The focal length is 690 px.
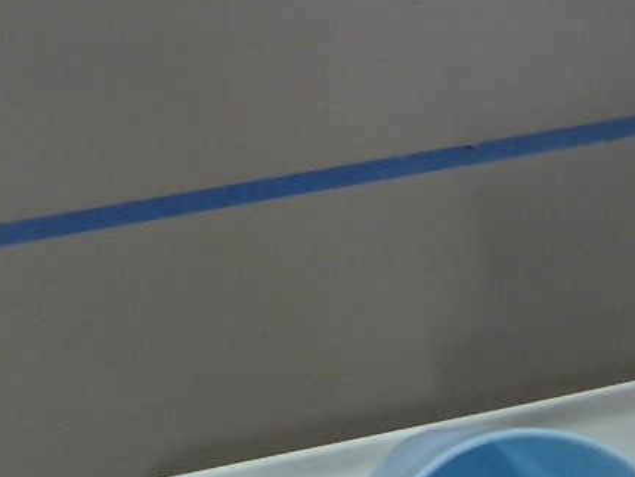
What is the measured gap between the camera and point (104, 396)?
0.283m

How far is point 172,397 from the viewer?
284mm

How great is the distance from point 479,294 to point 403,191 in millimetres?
57

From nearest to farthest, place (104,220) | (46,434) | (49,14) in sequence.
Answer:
(46,434) < (104,220) < (49,14)

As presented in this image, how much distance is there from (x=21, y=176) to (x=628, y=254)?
27.2 cm

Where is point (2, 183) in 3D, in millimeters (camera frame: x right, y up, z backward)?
(-138, 24, -300)

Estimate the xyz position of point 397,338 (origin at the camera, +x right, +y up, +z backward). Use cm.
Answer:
(3.5, -4.3, -29.5)

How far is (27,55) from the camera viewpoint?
31.4 cm

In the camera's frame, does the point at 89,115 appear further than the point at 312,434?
Yes

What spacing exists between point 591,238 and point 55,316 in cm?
23.7

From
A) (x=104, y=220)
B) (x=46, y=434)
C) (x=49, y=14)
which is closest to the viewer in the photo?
(x=46, y=434)

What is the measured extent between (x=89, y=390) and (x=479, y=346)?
0.164 m

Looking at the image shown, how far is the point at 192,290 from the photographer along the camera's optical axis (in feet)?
0.967

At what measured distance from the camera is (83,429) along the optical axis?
28.0 centimetres

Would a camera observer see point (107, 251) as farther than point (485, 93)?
No

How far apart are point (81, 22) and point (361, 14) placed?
0.132 metres

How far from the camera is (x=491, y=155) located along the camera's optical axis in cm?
31.7

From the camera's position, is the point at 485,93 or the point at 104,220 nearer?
the point at 104,220

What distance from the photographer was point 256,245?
0.987 ft

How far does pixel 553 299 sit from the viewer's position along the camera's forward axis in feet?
0.994

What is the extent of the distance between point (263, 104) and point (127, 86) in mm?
63

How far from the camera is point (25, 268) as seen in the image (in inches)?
11.52

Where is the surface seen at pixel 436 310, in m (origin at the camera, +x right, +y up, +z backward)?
(0.052, -0.031, -0.299)
